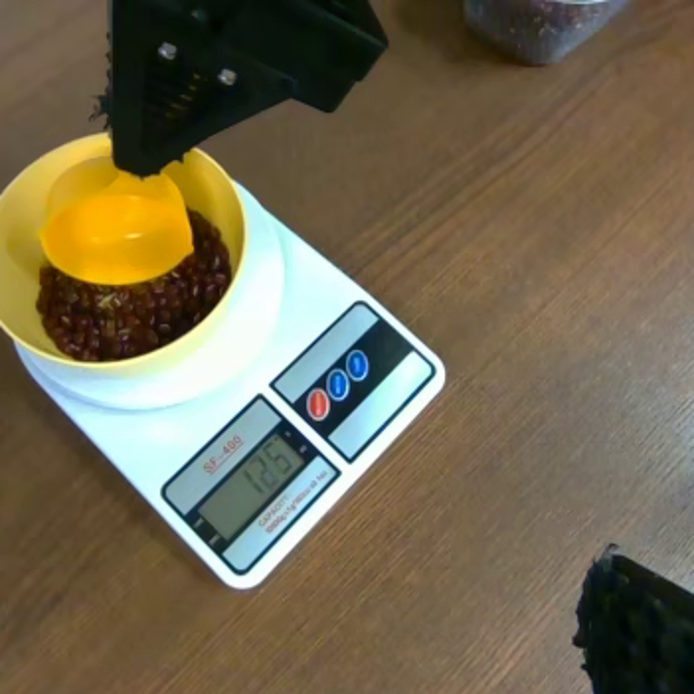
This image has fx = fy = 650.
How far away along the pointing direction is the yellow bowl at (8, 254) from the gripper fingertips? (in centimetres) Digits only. 21.5
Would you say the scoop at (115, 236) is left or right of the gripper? left
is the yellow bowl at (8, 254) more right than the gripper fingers No.
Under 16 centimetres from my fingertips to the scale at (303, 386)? No.
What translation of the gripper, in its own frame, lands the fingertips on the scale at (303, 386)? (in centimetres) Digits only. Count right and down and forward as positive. (0.5, 8.2, 21.2)
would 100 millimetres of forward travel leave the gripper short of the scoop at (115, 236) Yes.
